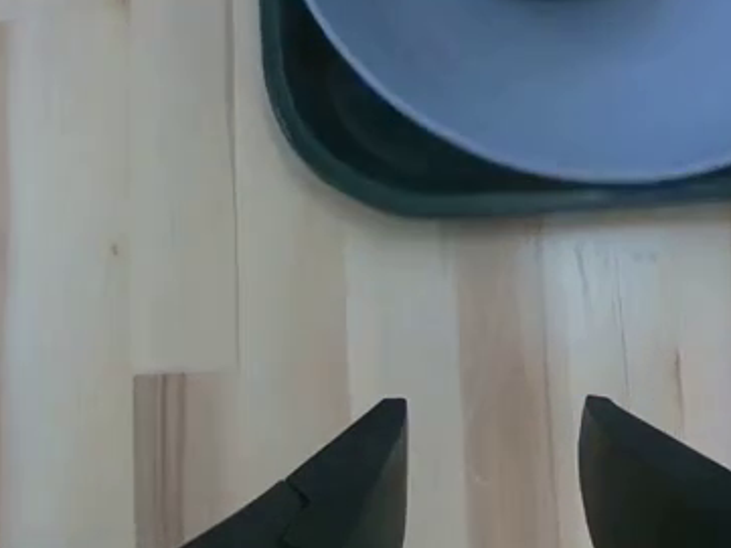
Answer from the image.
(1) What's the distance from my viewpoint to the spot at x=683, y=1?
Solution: about 0.264 m
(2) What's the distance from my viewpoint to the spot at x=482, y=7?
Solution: about 0.272 m
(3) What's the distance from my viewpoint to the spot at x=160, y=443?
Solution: about 0.264 m
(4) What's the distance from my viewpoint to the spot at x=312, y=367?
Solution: about 0.262 m
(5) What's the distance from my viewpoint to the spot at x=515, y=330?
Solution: about 0.255 m
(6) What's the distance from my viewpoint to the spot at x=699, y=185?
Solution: about 0.238 m
